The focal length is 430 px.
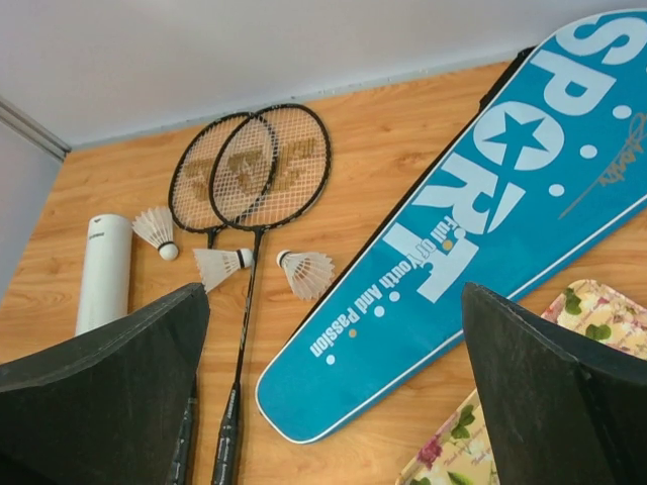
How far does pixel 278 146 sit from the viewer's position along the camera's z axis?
703 millimetres

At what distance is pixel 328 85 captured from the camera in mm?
723

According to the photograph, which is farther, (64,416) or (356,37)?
(356,37)

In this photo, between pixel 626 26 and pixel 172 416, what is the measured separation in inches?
26.86

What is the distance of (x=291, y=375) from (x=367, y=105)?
419 mm

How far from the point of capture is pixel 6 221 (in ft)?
2.834

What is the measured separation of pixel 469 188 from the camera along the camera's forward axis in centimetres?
51.7

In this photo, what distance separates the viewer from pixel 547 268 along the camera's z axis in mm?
449

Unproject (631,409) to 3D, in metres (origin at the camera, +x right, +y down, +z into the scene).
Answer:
(0.044, 0.024, 0.060)

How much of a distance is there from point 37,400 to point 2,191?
0.997 m

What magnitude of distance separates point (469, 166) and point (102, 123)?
735 millimetres

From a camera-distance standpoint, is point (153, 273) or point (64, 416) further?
point (153, 273)

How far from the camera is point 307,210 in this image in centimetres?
62.4

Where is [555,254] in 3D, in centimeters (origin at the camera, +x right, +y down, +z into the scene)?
(24.7, 1.2, 45.2)

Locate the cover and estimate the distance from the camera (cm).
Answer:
(517,203), 49.1 cm

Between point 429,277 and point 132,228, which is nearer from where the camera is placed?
point 429,277

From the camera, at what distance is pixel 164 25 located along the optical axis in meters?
0.659

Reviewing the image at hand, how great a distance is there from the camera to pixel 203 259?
1.969ft
